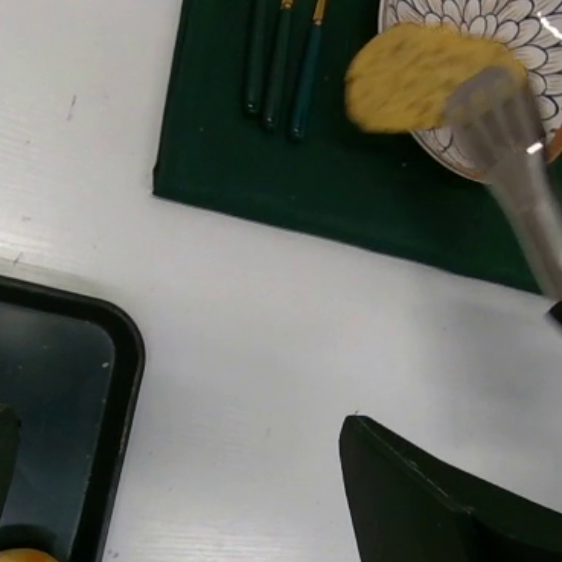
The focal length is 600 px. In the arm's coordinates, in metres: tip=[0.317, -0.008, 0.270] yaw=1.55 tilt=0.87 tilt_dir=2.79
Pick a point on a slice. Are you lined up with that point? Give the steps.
Slice: pixel (416, 76)
Spot straight below the gripper: (51, 354)
Gap right in the image ≈ 0.208 m
Gap up in the image ≈ 0.172 m
Image right, in the arm's axes = (cos(yaw), sin(yaw)) = (cos(1.55), sin(1.55)) = (0.021, 1.000)
Image up, in the arm's axes = (-sin(yaw), cos(yaw)) = (-1.000, 0.021)
Move = gap right × image right + gap up × image up = 0.208 × (0.021, 1.000) + 0.172 × (-1.000, 0.021) = (-0.168, 0.212) m
New position = tip + move = (0.317, -0.008) + (-0.168, 0.212) = (0.149, 0.204) m
Length of the move = √((-0.168)² + 0.212²) = 0.270 m
Lined up (within 0.02 m)? 0.270 ≥ 0.02, so no
